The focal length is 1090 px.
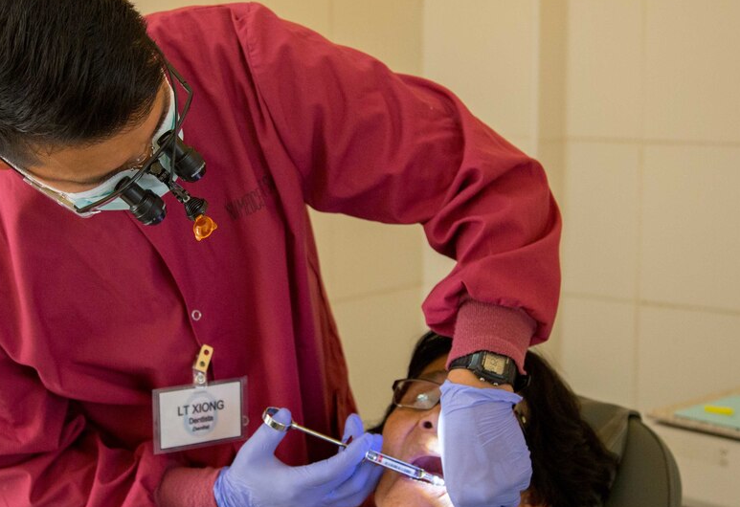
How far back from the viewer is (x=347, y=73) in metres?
1.55

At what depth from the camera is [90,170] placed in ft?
4.05

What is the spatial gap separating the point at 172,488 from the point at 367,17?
1.66 m

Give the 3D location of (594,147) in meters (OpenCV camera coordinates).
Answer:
(0.62, -0.29, 2.99)

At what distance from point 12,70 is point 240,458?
68 centimetres

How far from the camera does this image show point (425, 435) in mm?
1769

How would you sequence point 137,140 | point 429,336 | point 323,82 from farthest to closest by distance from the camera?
1. point 429,336
2. point 323,82
3. point 137,140

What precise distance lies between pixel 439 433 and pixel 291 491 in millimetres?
239

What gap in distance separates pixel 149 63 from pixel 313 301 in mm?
615

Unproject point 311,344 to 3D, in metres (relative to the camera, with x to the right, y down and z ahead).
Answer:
(-0.09, 0.15, 1.73)

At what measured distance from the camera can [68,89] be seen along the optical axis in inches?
43.7

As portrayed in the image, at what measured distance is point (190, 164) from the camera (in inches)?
52.1

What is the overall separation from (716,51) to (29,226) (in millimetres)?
1903

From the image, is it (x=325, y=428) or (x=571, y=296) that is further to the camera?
(x=571, y=296)

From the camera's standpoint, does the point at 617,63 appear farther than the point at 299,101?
Yes

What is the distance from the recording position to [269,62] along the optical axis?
1539mm

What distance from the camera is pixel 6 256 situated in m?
1.49

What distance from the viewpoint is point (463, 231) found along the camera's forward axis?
58.6 inches

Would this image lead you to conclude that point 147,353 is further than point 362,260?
No

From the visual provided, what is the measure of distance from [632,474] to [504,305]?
0.54 metres

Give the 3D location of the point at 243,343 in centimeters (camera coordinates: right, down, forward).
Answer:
(-19, 14, 167)

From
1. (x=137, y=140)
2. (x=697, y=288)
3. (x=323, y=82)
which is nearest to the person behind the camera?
(x=137, y=140)

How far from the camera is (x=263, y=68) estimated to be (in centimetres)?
154
